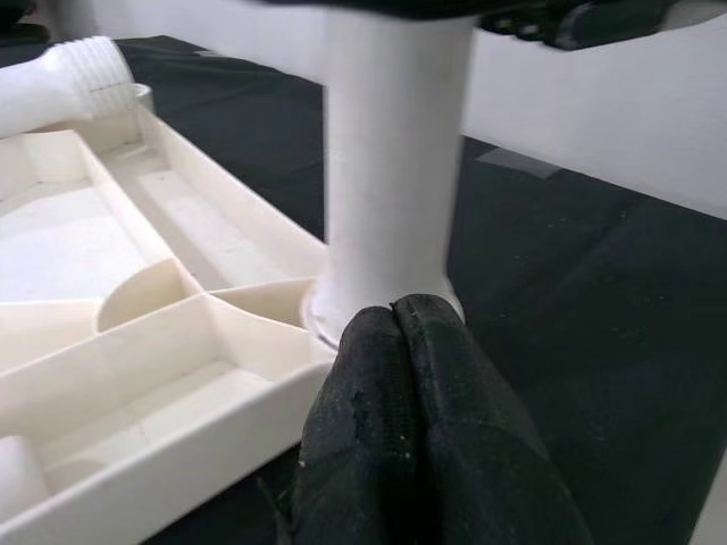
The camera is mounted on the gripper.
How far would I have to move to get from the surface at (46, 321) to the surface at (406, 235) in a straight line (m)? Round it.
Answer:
0.14 m
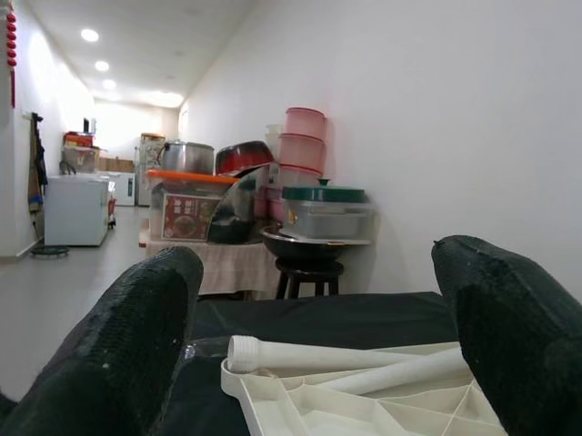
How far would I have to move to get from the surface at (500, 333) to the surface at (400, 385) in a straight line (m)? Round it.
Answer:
0.55 m
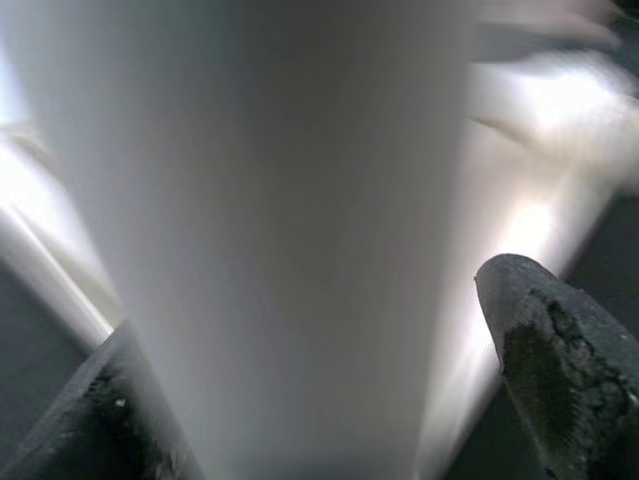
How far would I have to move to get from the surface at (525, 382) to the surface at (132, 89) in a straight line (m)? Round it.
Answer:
0.09 m
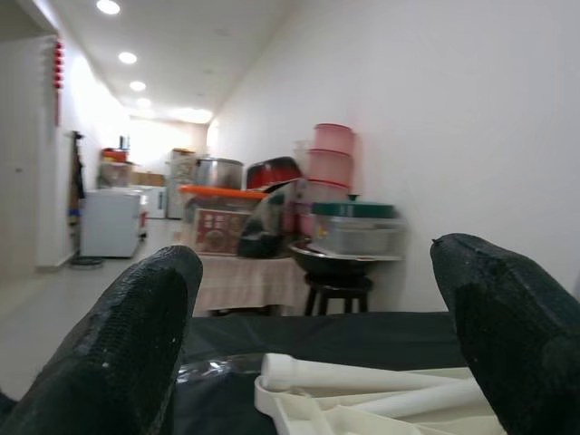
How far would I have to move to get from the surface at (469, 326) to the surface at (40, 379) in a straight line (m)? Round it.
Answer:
0.08 m
